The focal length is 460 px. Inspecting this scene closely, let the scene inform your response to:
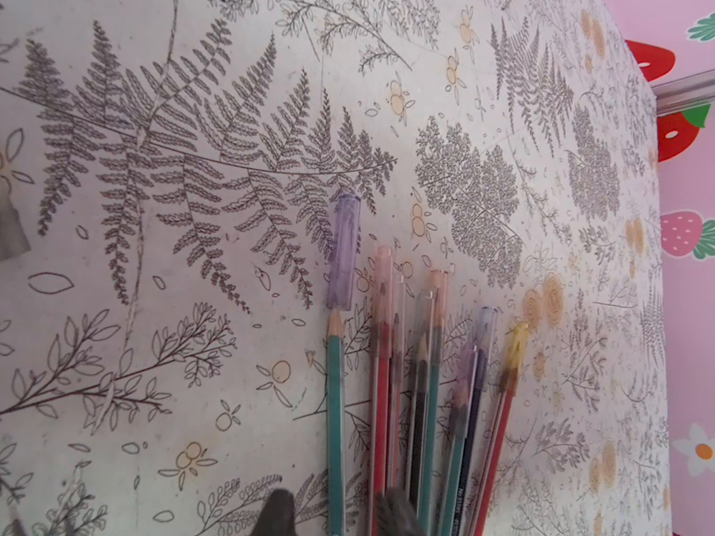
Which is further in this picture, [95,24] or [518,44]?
[518,44]

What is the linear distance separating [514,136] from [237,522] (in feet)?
0.93

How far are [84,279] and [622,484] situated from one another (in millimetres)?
499

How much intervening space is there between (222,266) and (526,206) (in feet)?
0.81

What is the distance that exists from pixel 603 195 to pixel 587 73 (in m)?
0.11

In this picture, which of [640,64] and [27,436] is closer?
[27,436]

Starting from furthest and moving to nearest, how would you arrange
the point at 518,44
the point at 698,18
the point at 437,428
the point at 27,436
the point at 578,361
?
the point at 698,18
the point at 578,361
the point at 518,44
the point at 437,428
the point at 27,436

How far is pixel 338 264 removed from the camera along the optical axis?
0.19 m

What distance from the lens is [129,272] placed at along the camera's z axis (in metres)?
0.13

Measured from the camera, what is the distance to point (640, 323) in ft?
1.74

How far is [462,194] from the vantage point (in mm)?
271

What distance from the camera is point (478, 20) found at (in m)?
0.30

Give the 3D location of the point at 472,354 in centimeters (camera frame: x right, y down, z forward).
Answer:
(6.4, 4.5, 26.3)

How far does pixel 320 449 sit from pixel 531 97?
0.966ft

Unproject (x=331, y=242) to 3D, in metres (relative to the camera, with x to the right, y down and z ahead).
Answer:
(-0.011, -0.010, 0.194)

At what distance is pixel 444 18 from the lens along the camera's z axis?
26.8 centimetres

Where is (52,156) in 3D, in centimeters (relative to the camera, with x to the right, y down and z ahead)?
(-8.3, -2.9, 12.1)

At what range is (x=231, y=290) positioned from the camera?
0.16 meters

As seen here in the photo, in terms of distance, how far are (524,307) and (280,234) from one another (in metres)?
0.21

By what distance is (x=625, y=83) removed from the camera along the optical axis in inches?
21.54

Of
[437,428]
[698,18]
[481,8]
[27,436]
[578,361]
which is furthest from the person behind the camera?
[698,18]

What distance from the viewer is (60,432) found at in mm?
120

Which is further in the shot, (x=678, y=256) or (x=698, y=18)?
(x=678, y=256)
